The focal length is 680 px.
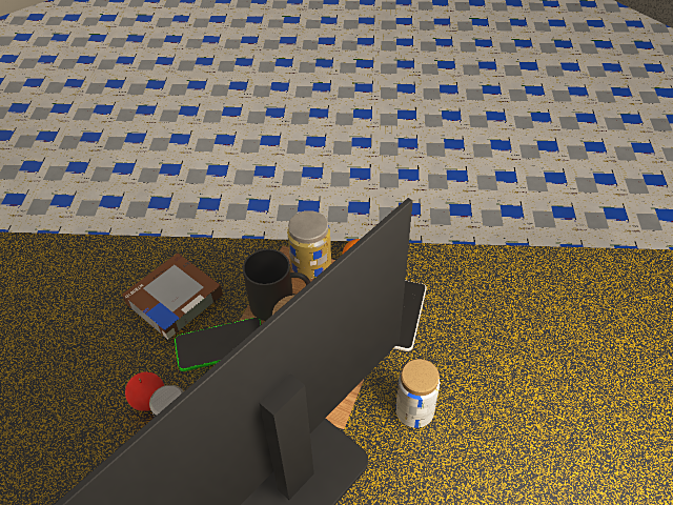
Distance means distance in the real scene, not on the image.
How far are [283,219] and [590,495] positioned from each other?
5.098 feet

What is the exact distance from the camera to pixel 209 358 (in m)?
1.19

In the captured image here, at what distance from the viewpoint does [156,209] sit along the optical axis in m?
2.43

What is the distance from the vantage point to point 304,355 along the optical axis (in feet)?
2.83

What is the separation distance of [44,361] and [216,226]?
120.6 centimetres

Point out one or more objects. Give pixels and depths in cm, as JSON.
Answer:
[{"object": "mug", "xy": [265, 273], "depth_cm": 126.9}, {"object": "monitor", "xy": [267, 397], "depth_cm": 83.3}, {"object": "box", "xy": [172, 295], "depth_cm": 125.6}, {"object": "jar", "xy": [309, 243], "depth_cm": 123.5}]

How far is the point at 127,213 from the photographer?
2422 mm

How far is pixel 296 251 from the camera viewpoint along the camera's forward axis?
1.26m

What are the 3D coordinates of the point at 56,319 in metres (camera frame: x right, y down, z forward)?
(-0.523, 0.125, 1.262)

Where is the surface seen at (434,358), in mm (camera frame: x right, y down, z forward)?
(174, 187, 1192)

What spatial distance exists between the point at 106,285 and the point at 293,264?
36.7cm

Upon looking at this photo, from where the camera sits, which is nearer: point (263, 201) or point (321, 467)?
point (321, 467)

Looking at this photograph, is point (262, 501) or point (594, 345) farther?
point (594, 345)

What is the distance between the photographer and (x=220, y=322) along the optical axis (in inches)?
49.24

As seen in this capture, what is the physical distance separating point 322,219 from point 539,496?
594 millimetres

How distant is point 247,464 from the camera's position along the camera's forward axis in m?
0.90

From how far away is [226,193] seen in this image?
2481 mm

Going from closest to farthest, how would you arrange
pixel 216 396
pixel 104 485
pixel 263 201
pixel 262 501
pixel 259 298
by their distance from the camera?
pixel 104 485 < pixel 216 396 < pixel 262 501 < pixel 259 298 < pixel 263 201
